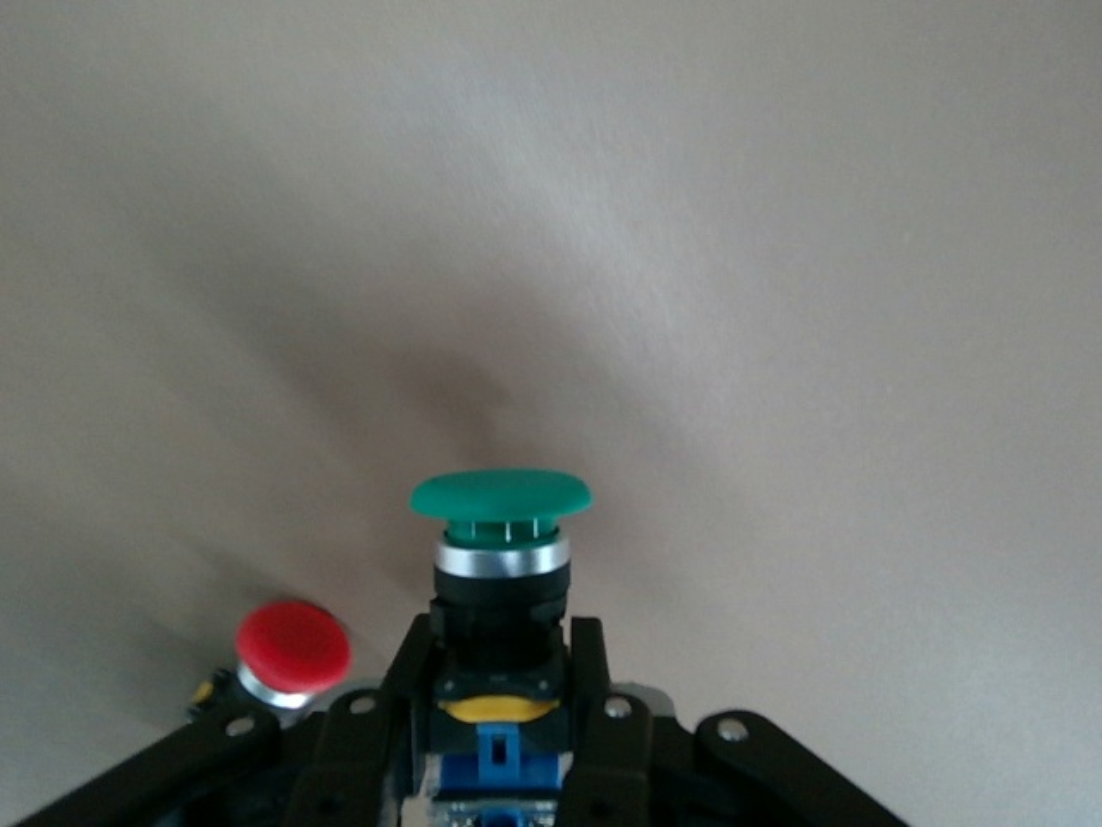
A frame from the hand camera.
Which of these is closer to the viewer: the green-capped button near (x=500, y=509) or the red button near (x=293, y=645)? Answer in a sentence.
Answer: Of the green-capped button near (x=500, y=509) and the red button near (x=293, y=645), the lower depth value goes to the green-capped button.
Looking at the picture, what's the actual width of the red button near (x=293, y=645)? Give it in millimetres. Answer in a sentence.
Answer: The real width of the red button near (x=293, y=645) is roughly 36 mm.
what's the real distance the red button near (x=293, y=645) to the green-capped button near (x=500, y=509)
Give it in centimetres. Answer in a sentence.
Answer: The segment joining the red button near (x=293, y=645) and the green-capped button near (x=500, y=509) has a length of 13.5 cm.
